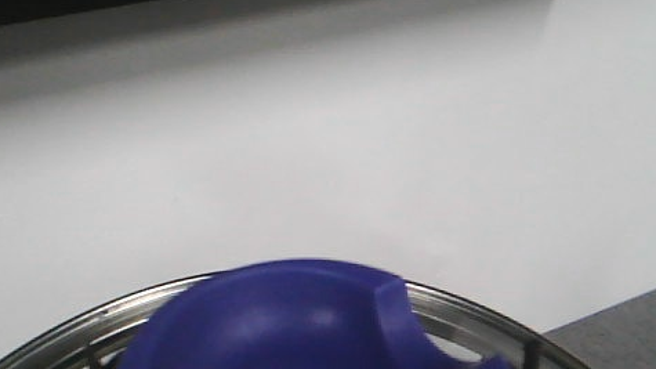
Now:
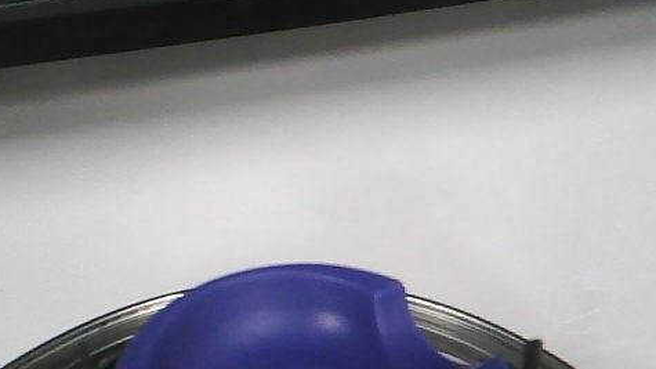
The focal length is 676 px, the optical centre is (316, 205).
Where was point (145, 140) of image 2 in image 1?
out of view
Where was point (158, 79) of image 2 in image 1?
out of view
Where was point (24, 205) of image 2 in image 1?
out of view
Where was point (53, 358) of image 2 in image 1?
moved
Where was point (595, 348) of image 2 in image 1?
hidden
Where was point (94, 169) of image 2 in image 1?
out of view
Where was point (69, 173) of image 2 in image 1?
out of view
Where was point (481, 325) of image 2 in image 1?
moved
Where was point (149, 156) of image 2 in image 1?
out of view
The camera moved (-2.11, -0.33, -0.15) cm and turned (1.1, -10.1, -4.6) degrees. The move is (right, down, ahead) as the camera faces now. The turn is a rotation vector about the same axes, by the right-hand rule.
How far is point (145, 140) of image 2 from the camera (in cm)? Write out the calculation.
Same point in image 1: out of view, so can't triangulate
Estimated depth ≈ 34.8 cm
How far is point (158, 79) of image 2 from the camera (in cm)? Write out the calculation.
Same point in image 1: out of view, so can't triangulate
Estimated depth ≈ 33.7 cm
